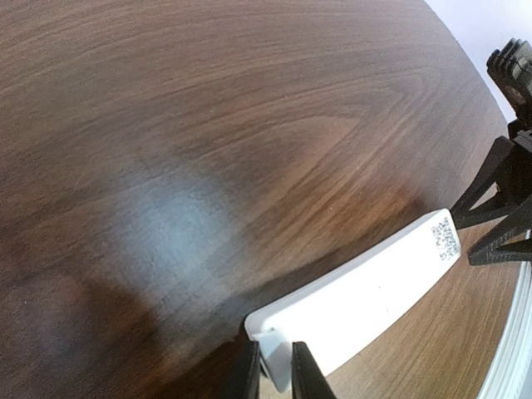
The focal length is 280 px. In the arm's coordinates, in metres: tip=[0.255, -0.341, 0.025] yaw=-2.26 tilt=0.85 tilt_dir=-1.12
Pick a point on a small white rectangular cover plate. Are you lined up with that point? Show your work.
Small white rectangular cover plate: pixel (337, 313)
Where the gripper would land if it went straight down: (276, 353)
Error right in the picture ≈ 0.027 m
Error up in the picture ≈ 0.013 m
Picture right, in the arm's axes = (cos(yaw), sin(yaw)) = (cos(-2.26), sin(-2.26)) = (-0.636, -0.772)
Picture up, in the arm's axes = (-sin(yaw), cos(yaw)) = (0.772, -0.636)
Move = error right × picture right + error up × picture up = 0.027 × (-0.636, -0.772) + 0.013 × (0.772, -0.636) = (-0.007, -0.029) m
Target = tip + move = (0.255, -0.341) + (-0.007, -0.029) = (0.248, -0.370) m
Length of the move = √((-0.007)² + (-0.029)²) = 0.030 m
Lined up (within 0.02 m)? 0.030 ≥ 0.02, so no
